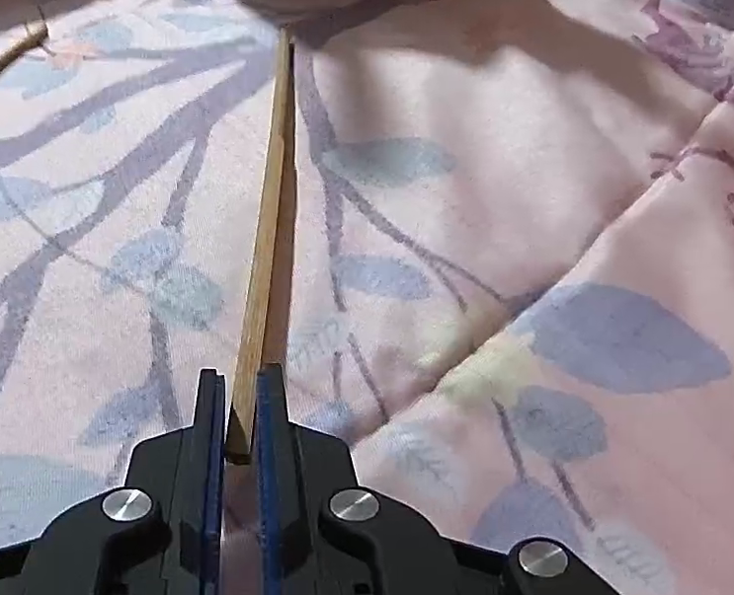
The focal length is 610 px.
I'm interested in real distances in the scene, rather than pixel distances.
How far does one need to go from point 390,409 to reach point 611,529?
59 millimetres

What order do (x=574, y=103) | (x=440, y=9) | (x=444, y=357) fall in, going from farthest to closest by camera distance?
(x=440, y=9)
(x=574, y=103)
(x=444, y=357)

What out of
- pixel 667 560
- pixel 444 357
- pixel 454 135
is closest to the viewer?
pixel 667 560

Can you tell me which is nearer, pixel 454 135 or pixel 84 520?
pixel 84 520

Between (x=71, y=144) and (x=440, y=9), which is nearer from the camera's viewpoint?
(x=71, y=144)

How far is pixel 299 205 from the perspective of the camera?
184 mm

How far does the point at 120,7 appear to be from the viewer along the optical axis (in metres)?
0.28

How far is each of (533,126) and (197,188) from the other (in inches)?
5.02

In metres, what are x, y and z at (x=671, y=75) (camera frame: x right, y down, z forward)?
(0.158, -0.104, 0.265)

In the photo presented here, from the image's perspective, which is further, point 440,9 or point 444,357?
point 440,9

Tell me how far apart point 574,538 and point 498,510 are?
0.02 meters

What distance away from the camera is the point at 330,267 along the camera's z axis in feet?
0.55

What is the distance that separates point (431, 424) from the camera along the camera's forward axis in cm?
13.8

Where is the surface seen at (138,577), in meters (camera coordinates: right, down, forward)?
(-0.028, 0.037, 0.069)

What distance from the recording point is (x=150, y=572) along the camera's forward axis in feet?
0.23

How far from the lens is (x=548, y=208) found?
19.0 cm

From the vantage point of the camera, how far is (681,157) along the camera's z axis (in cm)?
21.8

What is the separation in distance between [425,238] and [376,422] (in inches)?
2.45

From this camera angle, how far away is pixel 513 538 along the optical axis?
0.393 ft

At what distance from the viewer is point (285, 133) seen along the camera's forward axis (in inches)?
8.18

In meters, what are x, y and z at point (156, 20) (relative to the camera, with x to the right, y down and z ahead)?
(-0.102, -0.139, 0.269)

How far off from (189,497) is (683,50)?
12.98 inches

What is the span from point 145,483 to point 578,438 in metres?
0.10
